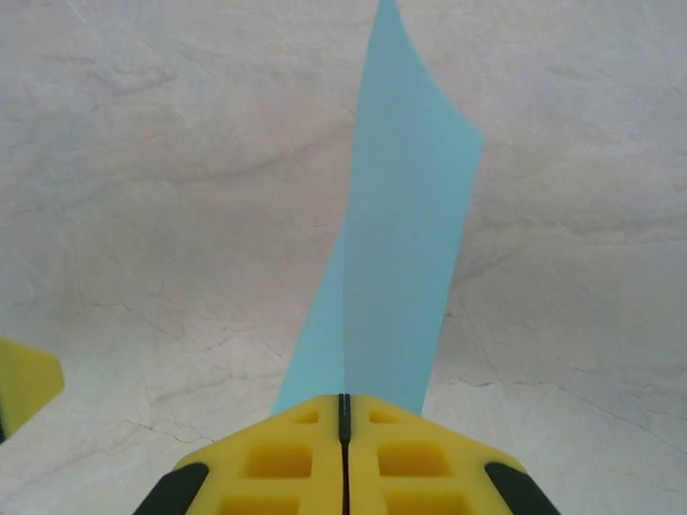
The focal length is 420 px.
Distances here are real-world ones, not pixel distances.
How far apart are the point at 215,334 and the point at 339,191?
0.154m

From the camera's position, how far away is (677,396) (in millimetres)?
279

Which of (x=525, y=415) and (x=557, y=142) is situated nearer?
(x=525, y=415)

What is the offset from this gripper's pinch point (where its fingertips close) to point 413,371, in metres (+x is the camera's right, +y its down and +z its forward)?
(0.053, 0.047, 0.215)

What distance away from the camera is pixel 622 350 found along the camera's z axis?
292mm

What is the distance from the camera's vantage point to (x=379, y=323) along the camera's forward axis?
0.322 meters

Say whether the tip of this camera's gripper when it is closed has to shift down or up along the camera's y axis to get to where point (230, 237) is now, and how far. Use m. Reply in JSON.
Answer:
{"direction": "up", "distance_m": 0.053}

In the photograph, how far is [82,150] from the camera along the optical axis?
15.89 inches

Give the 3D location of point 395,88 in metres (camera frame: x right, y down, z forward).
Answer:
(0.052, -0.157, 0.386)

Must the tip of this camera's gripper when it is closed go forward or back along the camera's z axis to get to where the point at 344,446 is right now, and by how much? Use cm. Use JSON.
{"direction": "back", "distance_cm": 2.6}

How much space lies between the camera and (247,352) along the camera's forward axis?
0.322m

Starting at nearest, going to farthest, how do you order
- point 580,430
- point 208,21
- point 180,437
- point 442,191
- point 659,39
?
point 580,430, point 180,437, point 442,191, point 659,39, point 208,21

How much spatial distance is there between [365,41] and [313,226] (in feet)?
0.656

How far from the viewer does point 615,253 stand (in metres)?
0.314

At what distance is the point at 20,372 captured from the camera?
14.9cm

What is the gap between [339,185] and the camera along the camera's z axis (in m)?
0.359

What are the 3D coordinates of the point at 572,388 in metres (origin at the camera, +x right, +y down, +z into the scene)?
(0.161, 0.089, 0.287)

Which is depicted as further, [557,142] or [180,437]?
[557,142]

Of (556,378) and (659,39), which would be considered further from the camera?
(659,39)

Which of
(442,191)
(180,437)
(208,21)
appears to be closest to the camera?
(180,437)

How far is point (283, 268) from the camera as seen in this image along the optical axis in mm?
341

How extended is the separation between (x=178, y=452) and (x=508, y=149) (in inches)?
13.79

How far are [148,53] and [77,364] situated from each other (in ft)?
1.036

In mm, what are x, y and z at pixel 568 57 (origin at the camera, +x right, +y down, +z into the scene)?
(207, -182, 376)

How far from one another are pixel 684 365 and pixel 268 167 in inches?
13.60

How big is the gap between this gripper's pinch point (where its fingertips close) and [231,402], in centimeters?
24.3
